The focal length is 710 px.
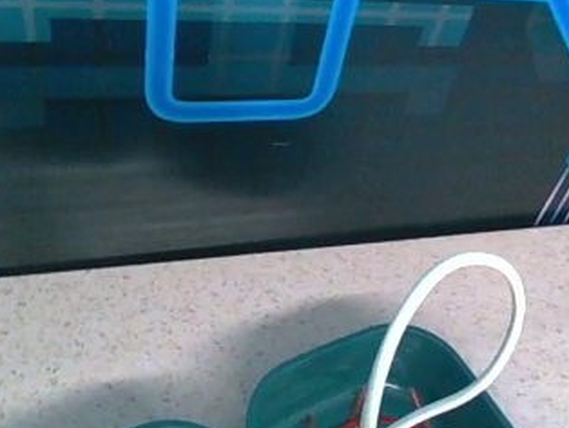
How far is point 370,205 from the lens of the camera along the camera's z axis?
0.61 metres

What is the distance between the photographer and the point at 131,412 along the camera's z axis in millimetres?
497

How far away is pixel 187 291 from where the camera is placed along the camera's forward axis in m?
0.57

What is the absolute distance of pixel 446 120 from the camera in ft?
1.83

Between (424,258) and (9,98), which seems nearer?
(9,98)

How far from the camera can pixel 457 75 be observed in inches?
20.62

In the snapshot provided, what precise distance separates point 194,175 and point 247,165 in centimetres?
4.0

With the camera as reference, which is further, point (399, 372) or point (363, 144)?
point (363, 144)

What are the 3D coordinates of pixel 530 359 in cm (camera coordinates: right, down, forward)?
(20.8, 12.4, 57.9)

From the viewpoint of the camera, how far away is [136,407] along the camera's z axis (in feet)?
1.64

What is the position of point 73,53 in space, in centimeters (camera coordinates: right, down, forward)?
(-12.5, -9.6, 43.7)

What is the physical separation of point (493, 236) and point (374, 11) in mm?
296

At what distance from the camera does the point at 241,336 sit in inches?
21.72

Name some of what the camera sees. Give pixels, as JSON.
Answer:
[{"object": "white cable", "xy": [390, 347]}]

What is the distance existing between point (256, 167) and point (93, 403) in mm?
204

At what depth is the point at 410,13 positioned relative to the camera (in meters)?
0.47

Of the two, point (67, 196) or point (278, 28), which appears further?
point (67, 196)

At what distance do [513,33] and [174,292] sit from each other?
1.073ft
